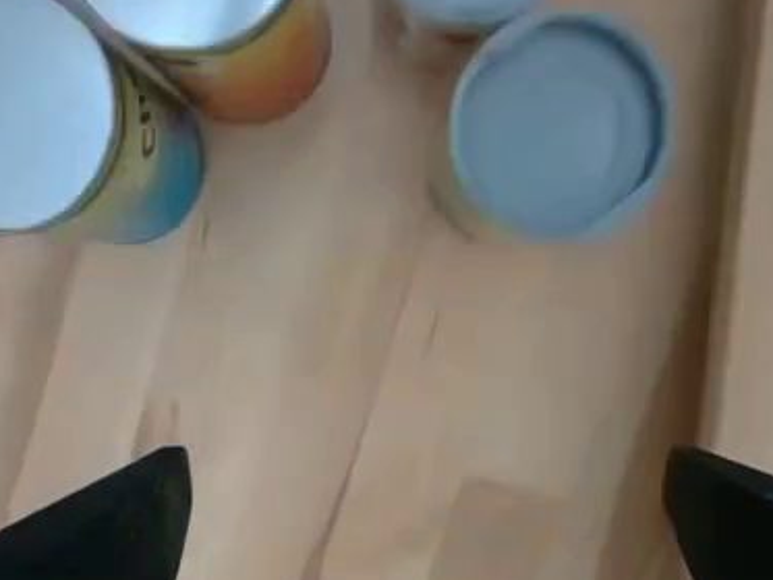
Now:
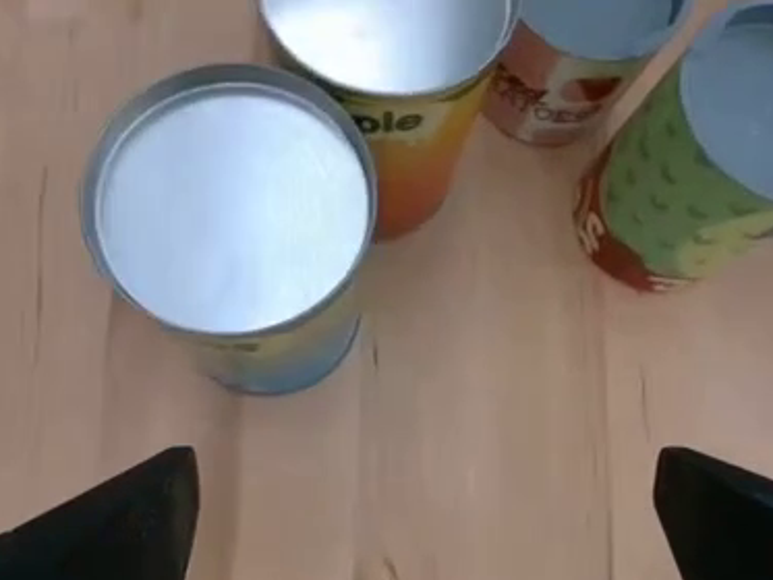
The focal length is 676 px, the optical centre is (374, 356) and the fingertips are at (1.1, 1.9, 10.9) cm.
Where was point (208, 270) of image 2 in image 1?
out of view
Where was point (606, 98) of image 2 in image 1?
[469, 45]
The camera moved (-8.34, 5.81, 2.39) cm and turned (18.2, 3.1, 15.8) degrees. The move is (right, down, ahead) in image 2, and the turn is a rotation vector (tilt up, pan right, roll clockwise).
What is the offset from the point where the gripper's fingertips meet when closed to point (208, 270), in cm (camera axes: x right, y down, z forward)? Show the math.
Match in image 1: out of view, so can't triangulate
Depth ≈ 15.6 cm
Right of the camera = (x - centre x) × depth / focal length = (208 - 374) × 15.6 / 676 = -3.8 cm
Down from the camera = (y - centre y) × depth / focal length = (270 - 356) × 15.6 / 676 = -2.0 cm
From the fingertips = (right, down, depth) - fingertips = (-3.8, -2.0, 15.6) - (1.1, 1.9, 10.9) = (-4.9, -3.9, 4.7) cm
Between the fingers? no
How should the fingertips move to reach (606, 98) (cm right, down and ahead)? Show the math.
Match in image 1: (469, 45)
Lens distortion: small
Corrected for the turn = (469, 45) rotated by (-18.2, -3.1, -15.8) degrees = (373, 270)
Parallax in x = 373 - 606 = -233 px
Pixels from centre = 373 - 374 = -1 px
Depth = (focal length × move right - pixels from centre × move ahead) / parallax = (676 × (-8.34) - (-1) × 2.39) / (-233) = (-5637.84 - (-2.39)) / (-233) = -5635.45 / (-233) = 24.2 cm
Right of the camera = (x - centre x) × depth / focal length = (606 - 374) × 24.2 / 676 = 8.3 cm
Down from the camera = (y - centre y) × depth / focal length = (98 - 356) × 24.2 / 676 = -9.2 cm
From the fingertips = (right, down, depth) - fingertips = (8.3, -9.2, 24.2) - (1.1, 1.9, 10.9) = (7.2, -11.1, 13.3) cm
Between the fingers? no
